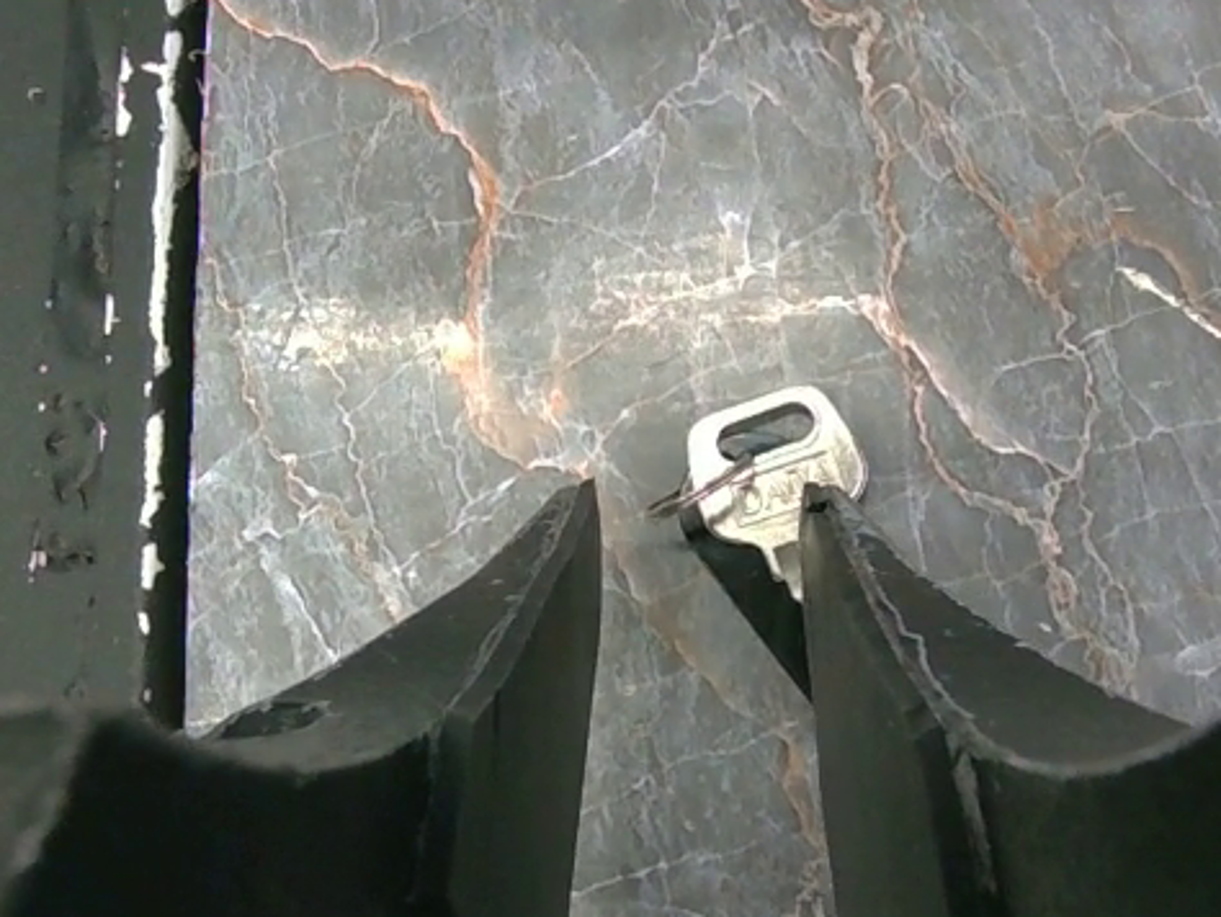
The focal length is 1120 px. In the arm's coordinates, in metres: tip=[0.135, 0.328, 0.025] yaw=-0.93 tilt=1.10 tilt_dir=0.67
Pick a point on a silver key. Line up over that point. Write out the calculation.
Silver key: at (750, 508)
Going straight down, the gripper lands at: (705, 518)
Error right in the picture ≈ 0.007 m
Error up in the picture ≈ 0.002 m
Picture right, in the arm's axes = (cos(yaw), sin(yaw)) = (cos(-0.93), sin(-0.93)) = (0.598, -0.802)
Picture up, in the arm's axes = (-sin(yaw), cos(yaw)) = (0.802, 0.598)
Move = error right · picture right + error up · picture up = 0.007 · (0.598, -0.802) + 0.002 · (0.802, 0.598) = (0.006, -0.004) m
New position = tip + move = (0.135, 0.328) + (0.006, -0.004) = (0.141, 0.324) m
Distance to move = √(0.006² + (-0.004)²) = 0.007 m
Lined up to begin with (within 0.02 m)? 0.007 < 0.02, so yes
